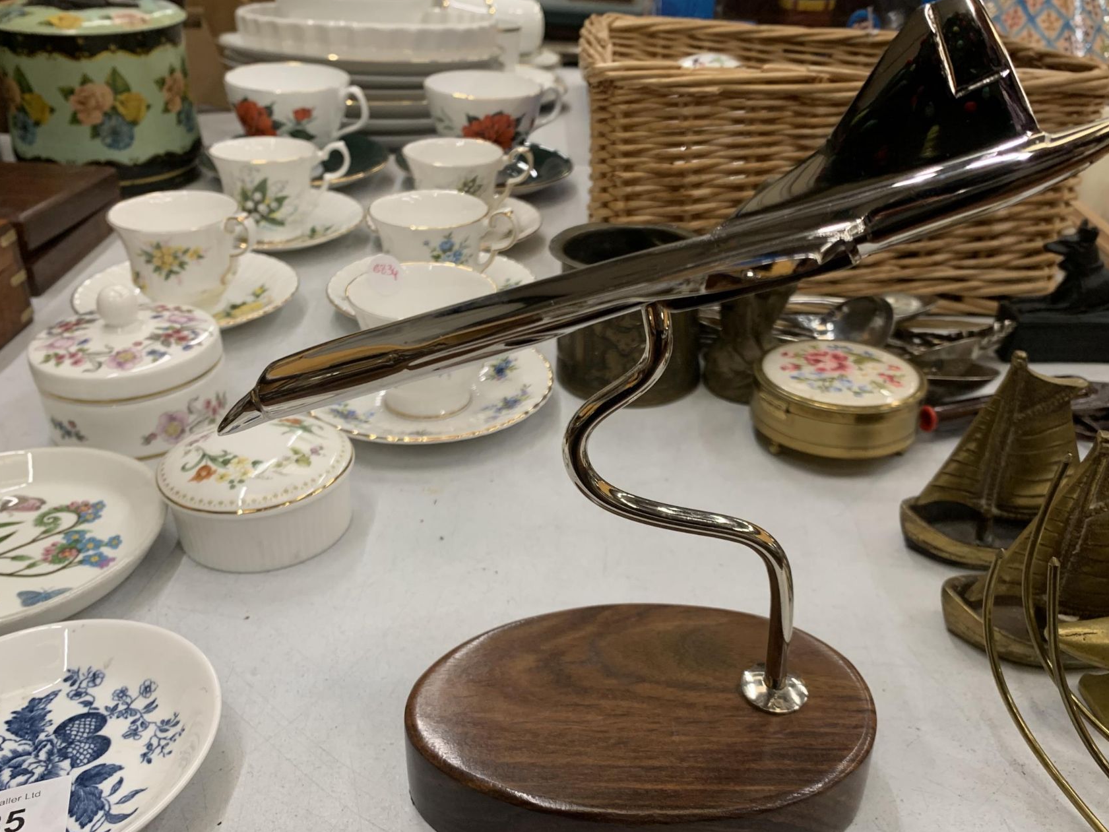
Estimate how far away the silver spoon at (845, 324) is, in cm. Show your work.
Edge pixels: (782, 315), (893, 330)
Actual size across the line of sight ~ 10.0 cm
Size in pixels = sqrt((893 - 782)**2 + (330 - 315)**2) = 112 px
Focal length ~ 950 px
Depth = focal length * actual size / size in pixels = 950 * 10.0 / 112 = 84.8 cm
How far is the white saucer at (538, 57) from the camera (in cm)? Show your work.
Edge pixels: (521, 56), (561, 64)
Actual size across the line of sight ~ 7.6 cm
Size in pixels = sqrt((561 - 521)**2 + (64 - 56)**2) = 41 px
Depth = focal length * actual size / size in pixels = 950 * 7.6 / 41 = 176.1 cm
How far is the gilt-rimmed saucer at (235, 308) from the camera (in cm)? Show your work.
Edge pixels: (71, 302), (298, 285)
Actual size across the line of sight ~ 21.3 cm
Size in pixels = sqrt((298 - 71)**2 + (302 - 285)**2) = 228 px
Depth = focal length * actual size / size in pixels = 950 * 21.3 / 228 = 88.8 cm
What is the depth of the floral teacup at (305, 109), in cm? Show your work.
Edge pixels: (229, 102), (368, 102)
Actual size across the line of sight ~ 16.2 cm
Size in pixels = 368 - 229 = 139 px
Depth = focal length * actual size / size in pixels = 950 * 16.2 / 139 = 110.7 cm
